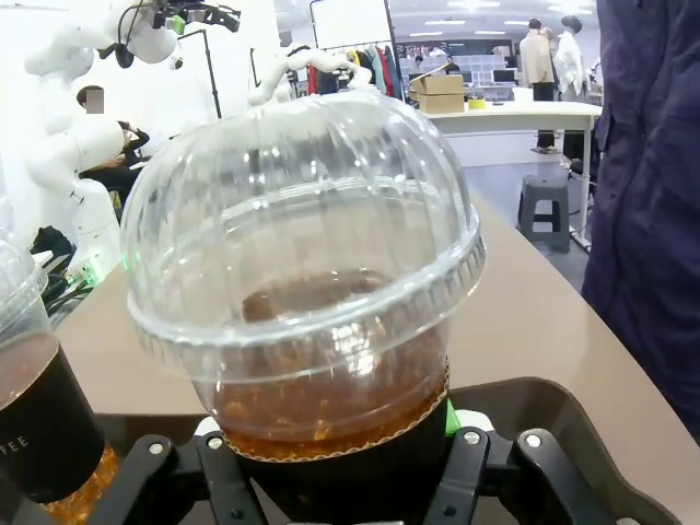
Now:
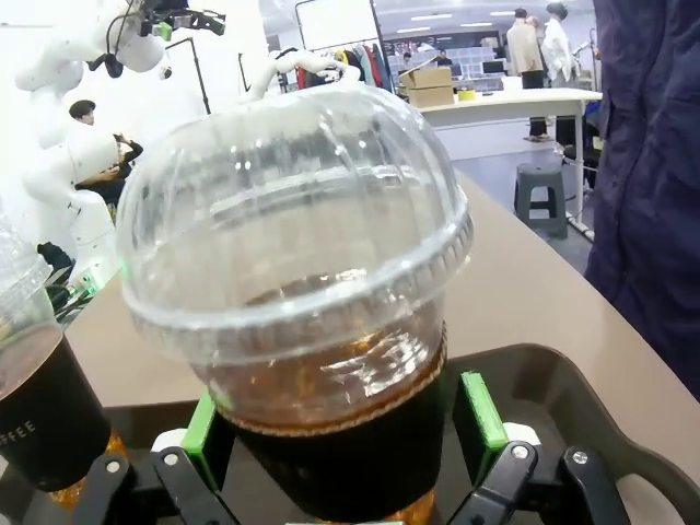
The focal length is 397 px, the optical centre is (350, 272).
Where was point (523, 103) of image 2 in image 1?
[532, 115]
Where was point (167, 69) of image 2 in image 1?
[178, 59]
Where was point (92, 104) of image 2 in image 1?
[100, 90]
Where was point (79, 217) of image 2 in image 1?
[81, 206]
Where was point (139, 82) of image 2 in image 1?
[149, 71]
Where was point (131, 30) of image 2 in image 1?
[144, 20]
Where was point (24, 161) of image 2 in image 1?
[29, 146]
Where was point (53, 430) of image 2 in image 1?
[46, 444]
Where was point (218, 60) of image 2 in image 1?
[229, 53]
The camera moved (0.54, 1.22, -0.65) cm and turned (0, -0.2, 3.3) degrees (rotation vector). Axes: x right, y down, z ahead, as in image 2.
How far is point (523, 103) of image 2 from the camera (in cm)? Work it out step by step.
Same point in image 1: (532, 115)
Lens distortion: too large to triangulate
Estimated depth ≈ 172.6 cm
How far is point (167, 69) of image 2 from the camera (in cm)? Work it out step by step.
Same point in image 1: (178, 59)
Lens distortion: too large to triangulate
Estimated depth ≈ 232.5 cm
